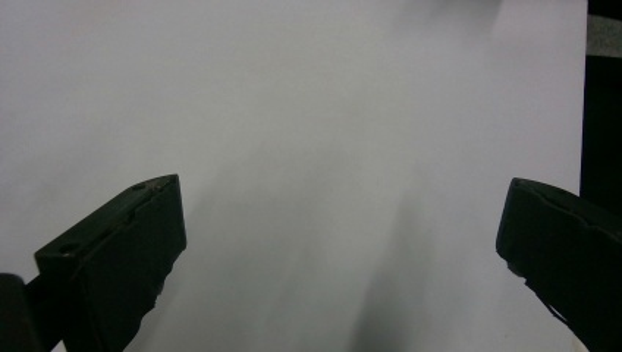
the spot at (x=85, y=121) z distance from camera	7 inches.
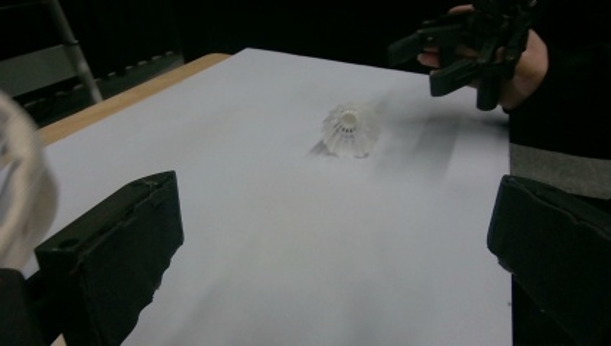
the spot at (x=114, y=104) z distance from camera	20 inches.
